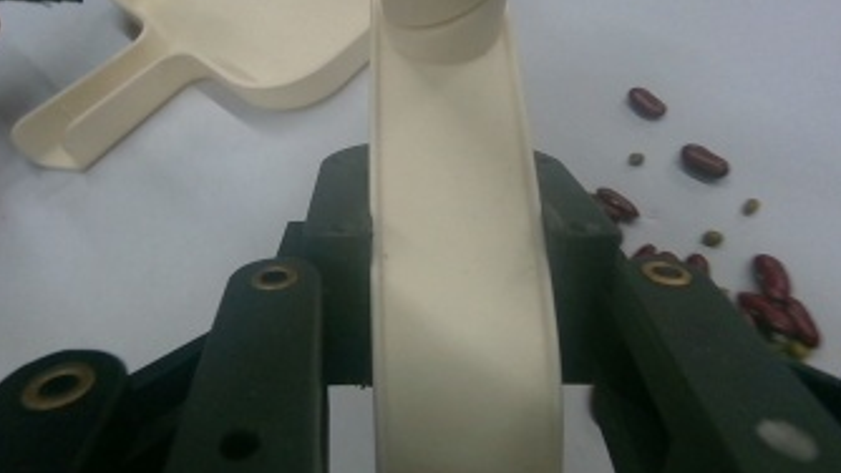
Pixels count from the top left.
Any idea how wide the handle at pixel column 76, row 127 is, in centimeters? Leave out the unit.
3.2

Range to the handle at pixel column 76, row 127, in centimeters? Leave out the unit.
23.5

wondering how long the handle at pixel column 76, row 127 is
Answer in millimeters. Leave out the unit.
85

